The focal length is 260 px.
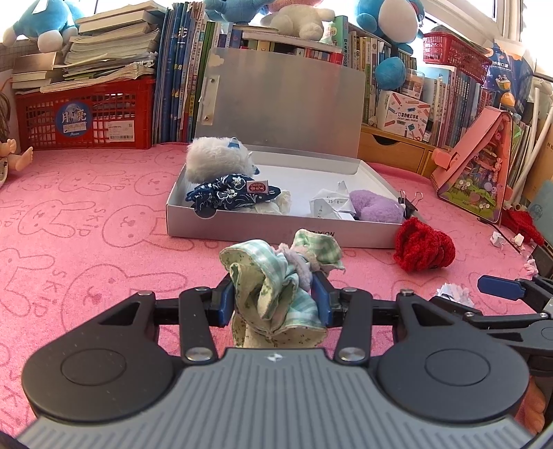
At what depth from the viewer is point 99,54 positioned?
0.322m

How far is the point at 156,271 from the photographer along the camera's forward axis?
0.196 metres

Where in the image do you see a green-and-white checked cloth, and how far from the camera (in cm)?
[273, 283], 11.4 cm

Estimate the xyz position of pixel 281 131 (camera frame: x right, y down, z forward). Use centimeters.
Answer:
(1.0, -16.0, 46.8)

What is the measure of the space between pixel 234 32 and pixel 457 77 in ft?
1.827

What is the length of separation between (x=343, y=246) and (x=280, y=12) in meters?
0.533

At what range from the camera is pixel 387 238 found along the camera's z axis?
270mm

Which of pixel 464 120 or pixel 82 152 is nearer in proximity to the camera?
pixel 82 152

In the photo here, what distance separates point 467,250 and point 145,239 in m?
0.429

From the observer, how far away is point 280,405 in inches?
1.70

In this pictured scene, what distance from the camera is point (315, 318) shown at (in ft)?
0.380

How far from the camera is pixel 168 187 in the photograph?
1.061ft

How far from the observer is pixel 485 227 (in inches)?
16.00

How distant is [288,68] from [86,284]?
1.533 ft

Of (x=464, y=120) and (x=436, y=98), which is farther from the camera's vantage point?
(x=464, y=120)

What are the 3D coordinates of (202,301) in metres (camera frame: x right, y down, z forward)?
(-0.030, 0.034, 0.098)

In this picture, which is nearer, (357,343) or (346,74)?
(357,343)

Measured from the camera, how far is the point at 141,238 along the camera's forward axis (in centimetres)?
22.7
